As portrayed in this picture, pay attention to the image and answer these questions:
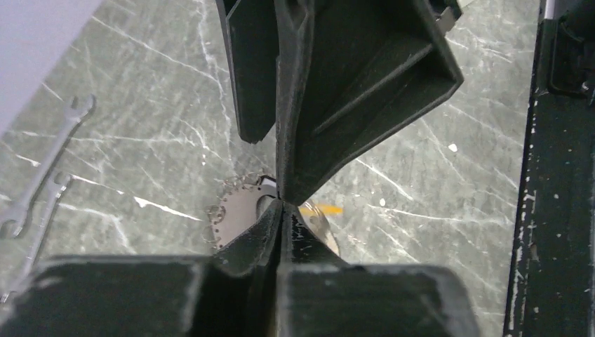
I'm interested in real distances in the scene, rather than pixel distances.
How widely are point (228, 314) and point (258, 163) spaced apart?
33.7cm

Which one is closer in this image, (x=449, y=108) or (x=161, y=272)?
(x=161, y=272)

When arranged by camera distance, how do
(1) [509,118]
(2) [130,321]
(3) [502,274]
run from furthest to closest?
(1) [509,118] > (3) [502,274] > (2) [130,321]

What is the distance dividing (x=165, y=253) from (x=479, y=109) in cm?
41.0

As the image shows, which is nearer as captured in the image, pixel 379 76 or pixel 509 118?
pixel 379 76

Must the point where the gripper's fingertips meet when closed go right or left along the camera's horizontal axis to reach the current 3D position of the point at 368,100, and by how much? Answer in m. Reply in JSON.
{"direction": "right", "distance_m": 0.033}

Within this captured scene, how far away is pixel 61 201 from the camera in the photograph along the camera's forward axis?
403 millimetres

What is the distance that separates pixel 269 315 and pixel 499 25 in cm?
49.4

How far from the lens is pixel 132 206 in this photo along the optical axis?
1.258 feet

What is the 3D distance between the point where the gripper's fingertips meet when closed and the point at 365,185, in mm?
216

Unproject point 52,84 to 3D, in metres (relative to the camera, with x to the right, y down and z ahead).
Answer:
(-0.399, -0.140, 0.489)

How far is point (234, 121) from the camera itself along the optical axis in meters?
0.409

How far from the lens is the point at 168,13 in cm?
51.3

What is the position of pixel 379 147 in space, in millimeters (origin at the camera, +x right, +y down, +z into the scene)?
(100, -27, 363)

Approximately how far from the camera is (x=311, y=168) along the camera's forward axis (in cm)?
11.8

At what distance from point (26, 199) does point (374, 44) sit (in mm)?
504

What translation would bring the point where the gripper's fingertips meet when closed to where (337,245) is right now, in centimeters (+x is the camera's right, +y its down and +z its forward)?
(5.0, 6.3, 17.8)

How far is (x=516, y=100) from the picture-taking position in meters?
0.360

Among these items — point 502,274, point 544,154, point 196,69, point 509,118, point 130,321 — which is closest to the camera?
point 130,321

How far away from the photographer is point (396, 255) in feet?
1.035

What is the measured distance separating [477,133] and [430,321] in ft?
1.255

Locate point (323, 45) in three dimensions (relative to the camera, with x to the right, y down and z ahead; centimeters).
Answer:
(0.8, -3.8, 9.1)

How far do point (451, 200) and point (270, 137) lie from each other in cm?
22.4

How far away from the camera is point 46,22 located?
48.7 cm

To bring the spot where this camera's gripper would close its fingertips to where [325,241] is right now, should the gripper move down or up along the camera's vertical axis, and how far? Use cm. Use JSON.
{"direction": "down", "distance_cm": 5.9}

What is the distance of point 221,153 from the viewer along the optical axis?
393mm

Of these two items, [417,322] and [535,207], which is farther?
[535,207]
